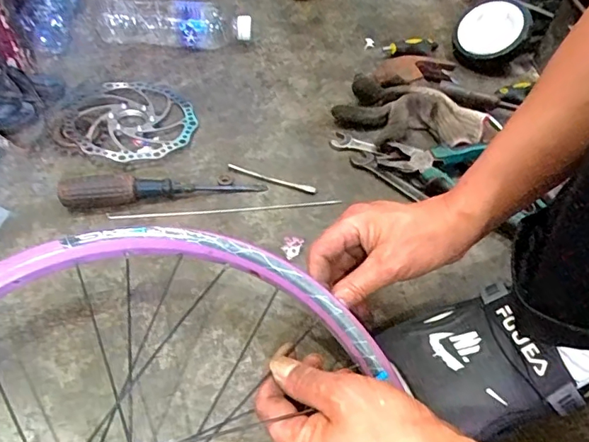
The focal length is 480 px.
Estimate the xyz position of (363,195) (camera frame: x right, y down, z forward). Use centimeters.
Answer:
(7.9, -2.9, 54.9)

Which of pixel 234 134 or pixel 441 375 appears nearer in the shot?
pixel 441 375

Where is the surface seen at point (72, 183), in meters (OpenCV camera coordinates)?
(-0.226, -0.038, 0.488)

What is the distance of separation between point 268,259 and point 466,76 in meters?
0.487

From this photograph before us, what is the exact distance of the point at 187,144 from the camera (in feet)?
1.899

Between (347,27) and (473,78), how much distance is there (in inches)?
8.57

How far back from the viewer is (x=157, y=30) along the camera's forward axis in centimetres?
68.5

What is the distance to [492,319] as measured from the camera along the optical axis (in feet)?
1.177

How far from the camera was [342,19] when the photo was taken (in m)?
0.786

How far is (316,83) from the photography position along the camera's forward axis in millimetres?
685

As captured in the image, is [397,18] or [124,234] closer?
[124,234]

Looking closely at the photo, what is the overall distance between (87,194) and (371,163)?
318 mm

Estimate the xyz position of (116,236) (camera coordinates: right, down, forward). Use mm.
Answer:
(-146, 13, 392)

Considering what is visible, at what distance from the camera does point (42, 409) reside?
0.384 m

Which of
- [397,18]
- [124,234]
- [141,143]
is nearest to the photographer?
[124,234]

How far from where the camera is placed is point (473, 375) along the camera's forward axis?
343mm

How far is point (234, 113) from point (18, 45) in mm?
279

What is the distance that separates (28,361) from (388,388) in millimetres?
306

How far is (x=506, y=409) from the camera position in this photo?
0.333 meters

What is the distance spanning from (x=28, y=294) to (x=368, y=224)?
0.316 m

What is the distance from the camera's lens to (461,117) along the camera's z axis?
59.7 centimetres

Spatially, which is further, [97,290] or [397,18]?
[397,18]

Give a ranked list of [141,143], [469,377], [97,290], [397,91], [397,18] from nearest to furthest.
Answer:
[469,377] → [97,290] → [141,143] → [397,91] → [397,18]
